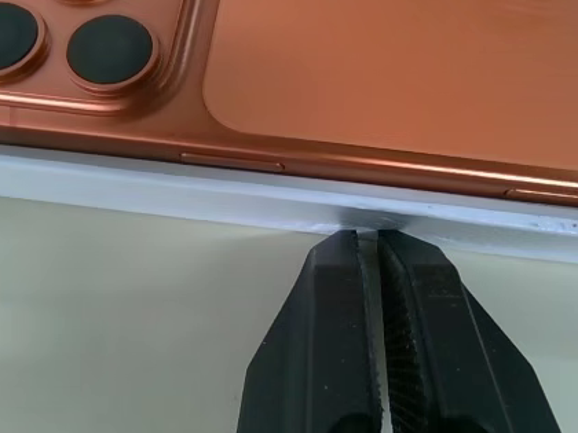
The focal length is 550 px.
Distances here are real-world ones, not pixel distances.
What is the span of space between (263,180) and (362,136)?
1.8 cm

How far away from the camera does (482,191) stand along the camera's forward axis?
0.085 m

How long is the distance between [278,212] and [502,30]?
0.052 metres

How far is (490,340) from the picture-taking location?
66 millimetres

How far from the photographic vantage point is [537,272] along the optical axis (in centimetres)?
10.2

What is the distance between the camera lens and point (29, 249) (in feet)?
0.344

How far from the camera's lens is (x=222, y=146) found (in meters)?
0.086

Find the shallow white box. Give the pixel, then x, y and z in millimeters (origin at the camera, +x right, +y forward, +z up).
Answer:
[139, 194], at (-26, 97, 4)

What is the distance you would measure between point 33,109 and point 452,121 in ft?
0.221

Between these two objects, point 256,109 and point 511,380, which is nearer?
point 511,380

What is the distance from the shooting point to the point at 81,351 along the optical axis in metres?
0.098

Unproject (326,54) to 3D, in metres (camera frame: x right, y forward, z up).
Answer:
(0.007, 0.092, 0.028)

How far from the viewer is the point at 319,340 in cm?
6.5

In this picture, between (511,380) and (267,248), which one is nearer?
(511,380)

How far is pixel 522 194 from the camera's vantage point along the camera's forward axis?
0.278ft

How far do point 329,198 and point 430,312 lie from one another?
0.028m

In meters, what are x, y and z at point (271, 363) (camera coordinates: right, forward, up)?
(-0.002, 0.065, -0.018)
